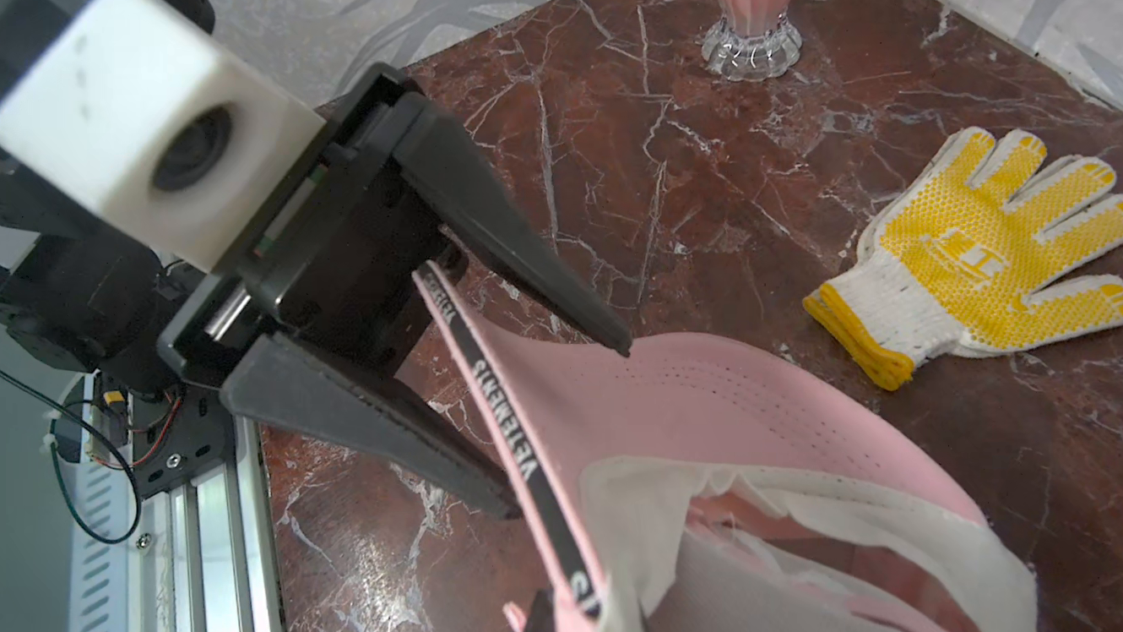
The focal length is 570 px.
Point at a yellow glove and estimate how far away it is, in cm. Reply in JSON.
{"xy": [991, 228], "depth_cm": 39.5}
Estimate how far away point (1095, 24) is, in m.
0.476
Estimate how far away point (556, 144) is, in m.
0.538
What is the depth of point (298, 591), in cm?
36.3
